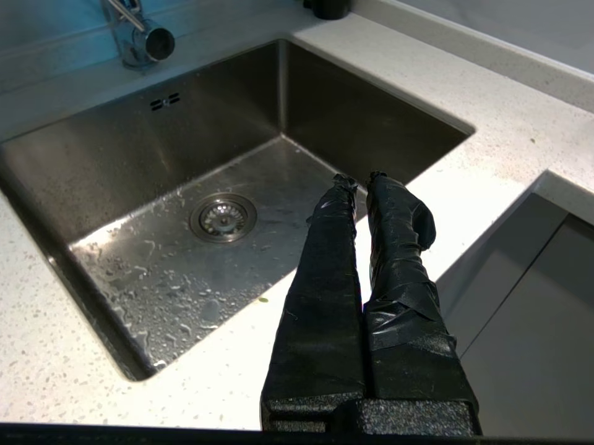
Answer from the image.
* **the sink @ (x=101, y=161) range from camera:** 60.8 centimetres.
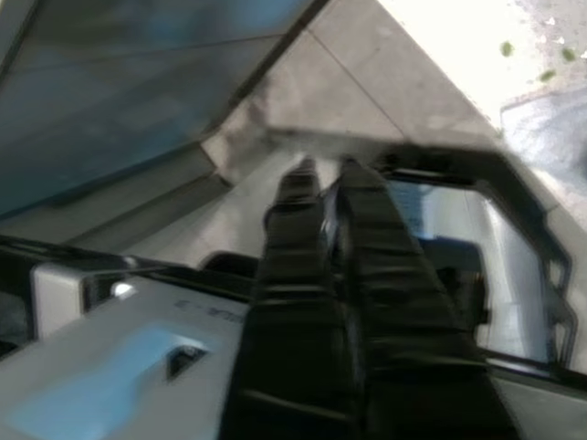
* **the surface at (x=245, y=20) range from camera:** 93.7 centimetres.
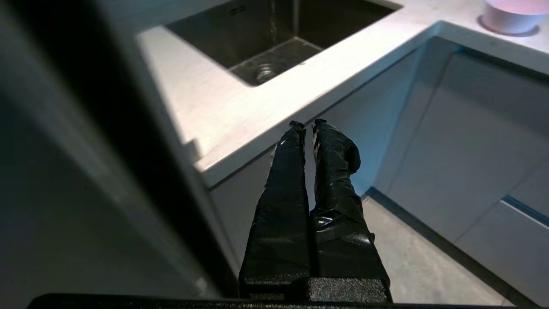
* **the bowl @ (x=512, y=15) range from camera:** 56.3 centimetres.
